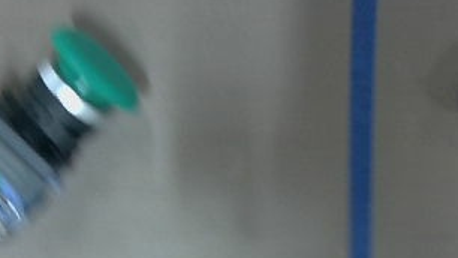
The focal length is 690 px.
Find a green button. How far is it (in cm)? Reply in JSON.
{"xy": [95, 74], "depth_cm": 25.0}
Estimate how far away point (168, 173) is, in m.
0.29
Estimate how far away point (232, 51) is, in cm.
27.7
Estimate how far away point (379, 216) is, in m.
0.30
